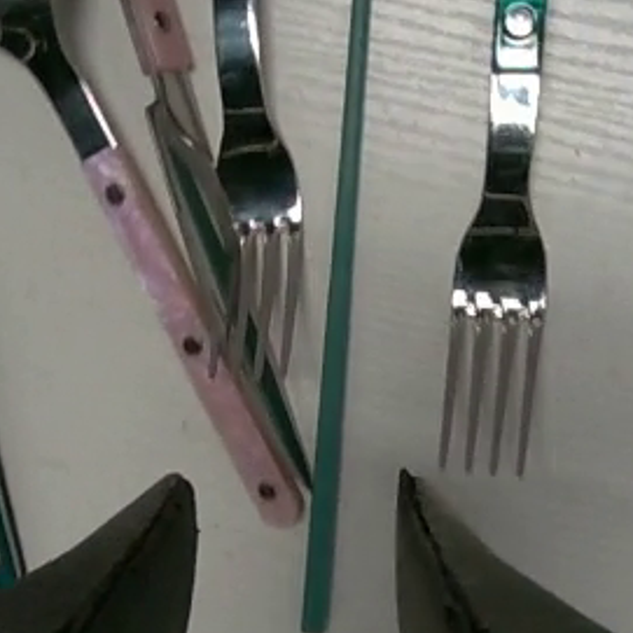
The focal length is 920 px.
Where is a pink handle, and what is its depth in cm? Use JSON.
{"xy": [131, 209], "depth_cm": 24.9}
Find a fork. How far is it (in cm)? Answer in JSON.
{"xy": [501, 283], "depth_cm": 24.0}
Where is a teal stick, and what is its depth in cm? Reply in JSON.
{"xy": [344, 237], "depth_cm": 24.6}
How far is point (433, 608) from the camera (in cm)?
9.2
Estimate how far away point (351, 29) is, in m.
0.235
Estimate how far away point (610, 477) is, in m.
0.244
